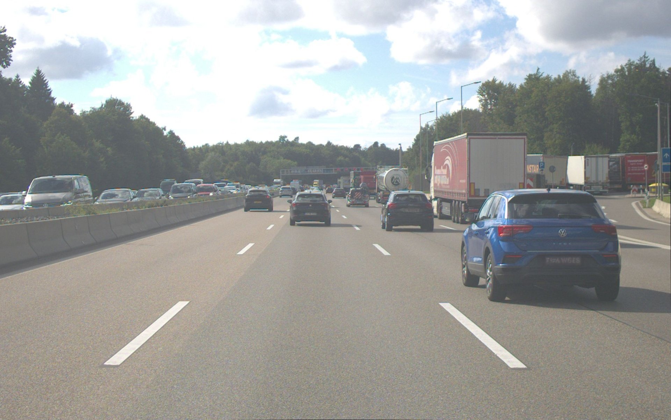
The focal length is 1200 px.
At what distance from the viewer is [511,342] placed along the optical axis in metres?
12.0

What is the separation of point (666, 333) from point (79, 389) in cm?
662

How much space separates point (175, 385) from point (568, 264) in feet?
21.9

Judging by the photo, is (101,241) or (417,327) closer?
(417,327)

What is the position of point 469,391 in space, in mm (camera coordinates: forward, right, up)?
(9085, 1033, -1399)

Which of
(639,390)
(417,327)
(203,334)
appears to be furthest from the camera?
(417,327)

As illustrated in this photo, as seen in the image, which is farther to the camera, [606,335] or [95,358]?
[606,335]

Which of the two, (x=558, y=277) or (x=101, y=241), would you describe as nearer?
(x=558, y=277)

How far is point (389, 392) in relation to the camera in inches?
356

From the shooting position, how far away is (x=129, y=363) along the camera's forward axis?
10.5 m

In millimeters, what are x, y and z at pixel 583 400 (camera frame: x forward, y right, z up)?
(8862, 1849, -1427)

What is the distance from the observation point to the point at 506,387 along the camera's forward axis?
30.7ft

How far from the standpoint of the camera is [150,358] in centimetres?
1090

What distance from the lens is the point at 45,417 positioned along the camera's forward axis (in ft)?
26.5

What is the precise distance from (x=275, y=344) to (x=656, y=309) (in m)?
5.70

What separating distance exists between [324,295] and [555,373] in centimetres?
740

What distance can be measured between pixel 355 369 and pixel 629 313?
5.56 metres

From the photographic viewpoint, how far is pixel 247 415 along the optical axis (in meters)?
8.13

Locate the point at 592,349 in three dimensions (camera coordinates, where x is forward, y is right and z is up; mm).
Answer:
(11626, 2521, -1385)

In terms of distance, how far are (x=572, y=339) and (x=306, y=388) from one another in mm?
4146

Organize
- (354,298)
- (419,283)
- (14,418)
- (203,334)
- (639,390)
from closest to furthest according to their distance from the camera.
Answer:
(14,418) → (639,390) → (203,334) → (354,298) → (419,283)

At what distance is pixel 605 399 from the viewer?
29.1 ft

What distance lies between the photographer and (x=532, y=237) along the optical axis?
580 inches
